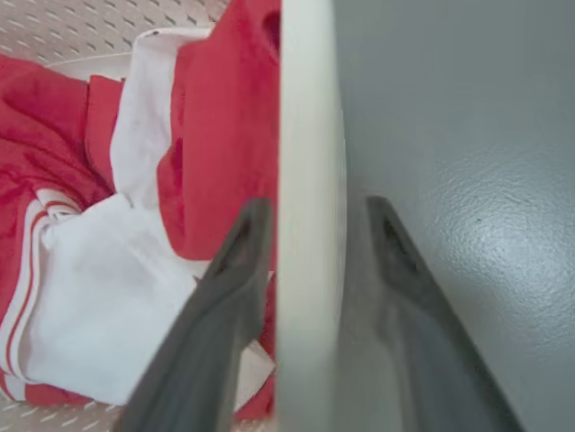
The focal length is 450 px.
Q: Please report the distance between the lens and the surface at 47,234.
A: 18.7 centimeters
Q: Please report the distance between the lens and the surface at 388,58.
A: 22.4 centimeters
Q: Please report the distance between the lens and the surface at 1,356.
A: 20.0 centimeters
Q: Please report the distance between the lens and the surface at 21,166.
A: 19.3 centimeters
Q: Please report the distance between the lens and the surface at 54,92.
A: 21.0 centimeters
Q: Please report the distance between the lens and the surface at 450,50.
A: 21.5 centimeters
